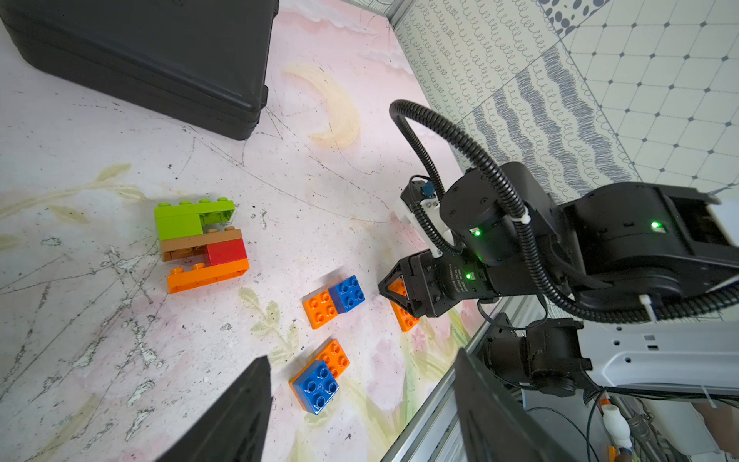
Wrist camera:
From fingertips to the long orange lego brick at (183, 281), what's the distance? Use a full sentence.
Distance from the claw tips to the long orange lego brick at (183, 281) is estimated at 7.6 in.

Quick one: lateral offset from the jaws to the black plastic case at (175, 56)? Use a full sentence.
The lateral move that lines the hand up with the black plastic case at (175, 56) is 6.9 in to the left.

how far till the fingertips are even with the black plastic case at (175, 56)
Use a full sentence.
The black plastic case at (175, 56) lies ahead of the gripper tips, along the gripper axis, by 8.6 in.

